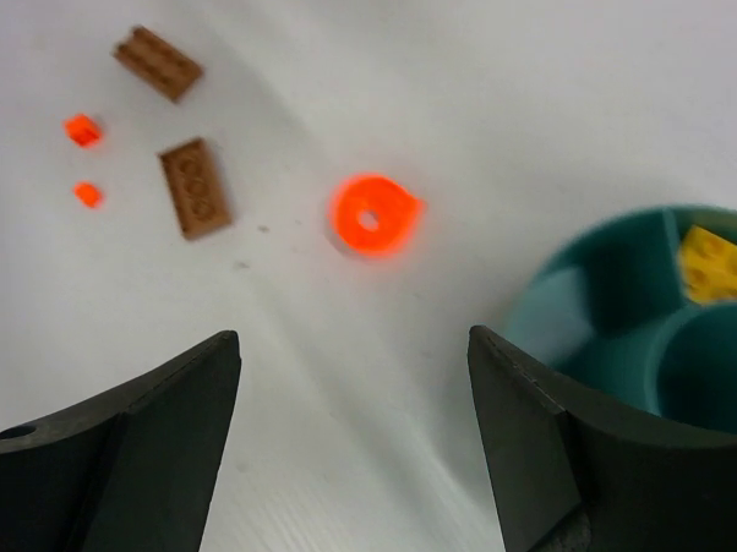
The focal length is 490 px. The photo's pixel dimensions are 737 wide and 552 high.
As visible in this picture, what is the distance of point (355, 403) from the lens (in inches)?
10.95

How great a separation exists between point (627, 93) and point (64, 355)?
1.302 feet

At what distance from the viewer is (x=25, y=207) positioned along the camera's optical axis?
335 mm

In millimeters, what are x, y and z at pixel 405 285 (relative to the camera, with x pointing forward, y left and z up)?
(292, -22, -6)

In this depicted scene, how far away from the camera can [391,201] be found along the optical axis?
0.996 feet

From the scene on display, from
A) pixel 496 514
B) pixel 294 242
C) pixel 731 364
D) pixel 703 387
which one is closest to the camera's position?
pixel 731 364

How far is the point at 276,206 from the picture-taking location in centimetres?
31.5

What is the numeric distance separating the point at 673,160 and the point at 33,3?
484 mm

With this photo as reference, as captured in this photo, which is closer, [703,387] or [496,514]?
[703,387]

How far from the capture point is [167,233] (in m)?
0.32

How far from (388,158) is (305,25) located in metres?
0.12

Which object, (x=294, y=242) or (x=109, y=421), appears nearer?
(x=109, y=421)

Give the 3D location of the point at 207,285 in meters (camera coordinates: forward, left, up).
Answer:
(0.306, 0.102, -0.006)

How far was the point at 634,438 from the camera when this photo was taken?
0.206ft

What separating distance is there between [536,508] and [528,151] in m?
0.26

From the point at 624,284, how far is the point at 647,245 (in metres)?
0.03

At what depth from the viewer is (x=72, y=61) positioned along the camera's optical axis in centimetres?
36.2

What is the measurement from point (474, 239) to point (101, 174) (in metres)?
0.26

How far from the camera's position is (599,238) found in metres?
0.21

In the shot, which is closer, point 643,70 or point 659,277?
point 659,277

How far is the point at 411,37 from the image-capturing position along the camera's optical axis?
1.101 feet

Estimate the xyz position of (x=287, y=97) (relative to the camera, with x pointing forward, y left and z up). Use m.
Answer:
(0.334, 0.056, 0.124)

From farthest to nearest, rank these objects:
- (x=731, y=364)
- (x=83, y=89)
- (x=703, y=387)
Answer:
(x=83, y=89) → (x=703, y=387) → (x=731, y=364)
